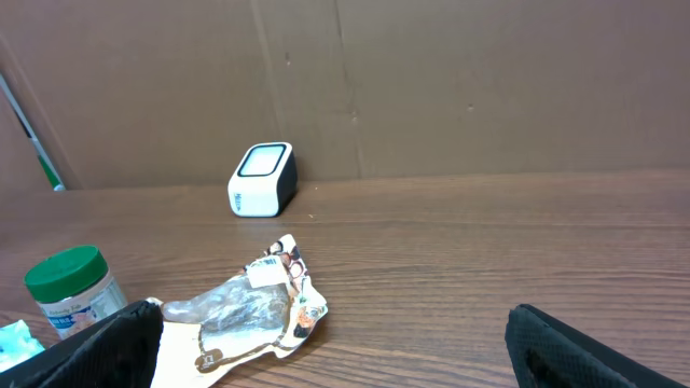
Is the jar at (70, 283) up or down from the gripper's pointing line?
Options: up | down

down

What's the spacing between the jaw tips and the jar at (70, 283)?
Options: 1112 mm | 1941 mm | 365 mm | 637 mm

365 mm

